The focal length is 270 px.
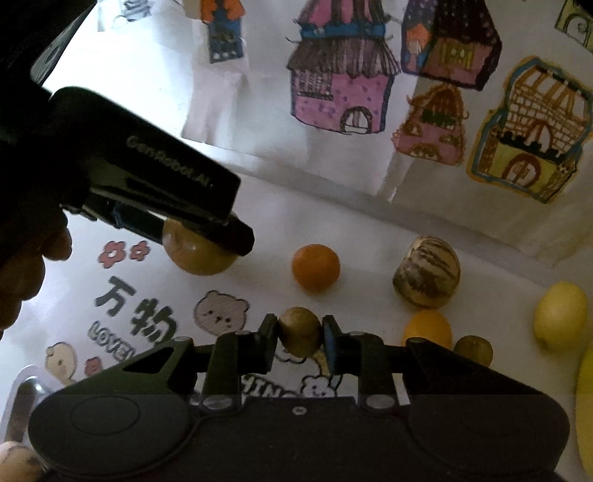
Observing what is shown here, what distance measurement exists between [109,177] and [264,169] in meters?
0.189

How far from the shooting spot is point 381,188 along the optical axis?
0.203 metres

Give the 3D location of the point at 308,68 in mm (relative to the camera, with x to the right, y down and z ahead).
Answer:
(6, -130, 162)

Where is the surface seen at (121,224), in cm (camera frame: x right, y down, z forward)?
(-12.8, -2.2, 16.8)

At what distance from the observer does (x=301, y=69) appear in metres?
0.164

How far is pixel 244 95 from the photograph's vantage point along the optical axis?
196mm

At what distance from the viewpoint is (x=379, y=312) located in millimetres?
190

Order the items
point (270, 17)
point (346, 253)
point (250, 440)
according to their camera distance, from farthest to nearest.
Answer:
point (346, 253), point (270, 17), point (250, 440)

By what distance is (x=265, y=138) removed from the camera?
21.3 cm

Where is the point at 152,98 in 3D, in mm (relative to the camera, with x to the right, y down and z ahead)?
(-167, -177, 244)

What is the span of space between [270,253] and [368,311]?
0.287ft

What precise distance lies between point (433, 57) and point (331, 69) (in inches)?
2.71

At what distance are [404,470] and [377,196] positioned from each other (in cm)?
19.9

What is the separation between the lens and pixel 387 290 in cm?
20.0

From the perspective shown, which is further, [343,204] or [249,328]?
[343,204]

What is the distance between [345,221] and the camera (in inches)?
9.30

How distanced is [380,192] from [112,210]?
199mm

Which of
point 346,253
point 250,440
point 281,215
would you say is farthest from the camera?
point 281,215

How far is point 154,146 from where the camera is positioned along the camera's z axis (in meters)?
0.076

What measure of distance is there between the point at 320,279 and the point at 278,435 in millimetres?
142

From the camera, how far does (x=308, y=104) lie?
18.3 centimetres

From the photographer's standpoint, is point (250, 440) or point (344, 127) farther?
point (344, 127)

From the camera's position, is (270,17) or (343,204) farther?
(343,204)
